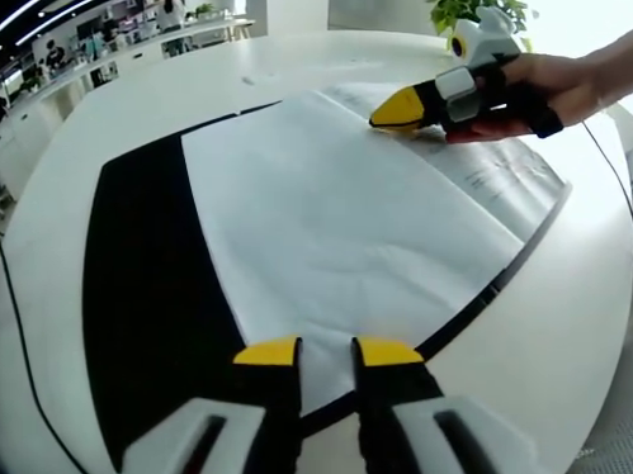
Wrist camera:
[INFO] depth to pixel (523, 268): 15.1 centimetres
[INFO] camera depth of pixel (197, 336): 12.8 centimetres
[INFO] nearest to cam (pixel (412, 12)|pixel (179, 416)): pixel (179, 416)
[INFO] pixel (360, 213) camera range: 17.9 centimetres
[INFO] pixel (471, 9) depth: 45.7 centimetres
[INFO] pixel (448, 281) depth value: 14.4 centimetres
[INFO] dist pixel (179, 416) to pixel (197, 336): 7.8 centimetres
